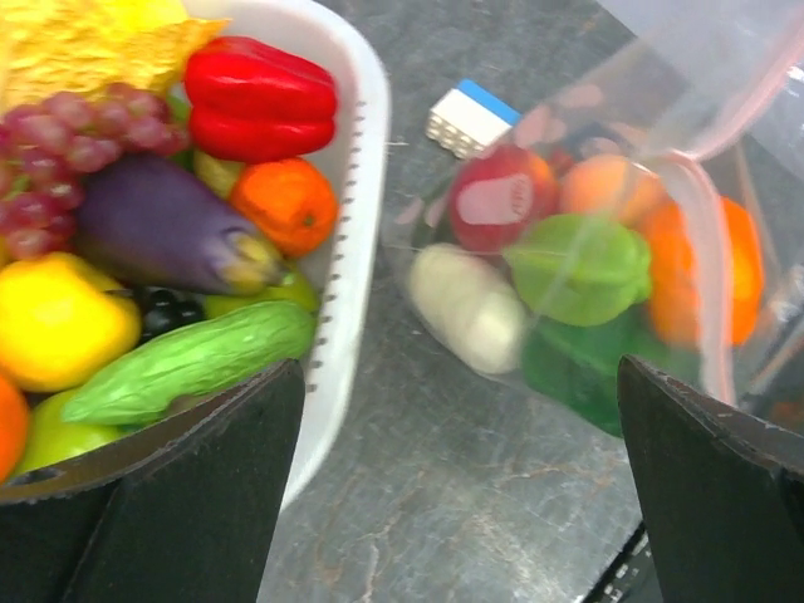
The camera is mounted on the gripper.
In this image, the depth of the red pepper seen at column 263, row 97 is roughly 320 mm.
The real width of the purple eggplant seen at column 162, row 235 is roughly 71 mm.
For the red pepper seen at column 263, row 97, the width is 85 mm.
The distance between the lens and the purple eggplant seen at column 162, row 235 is 295 mm.
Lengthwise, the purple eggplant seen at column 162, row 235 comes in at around 100 mm.
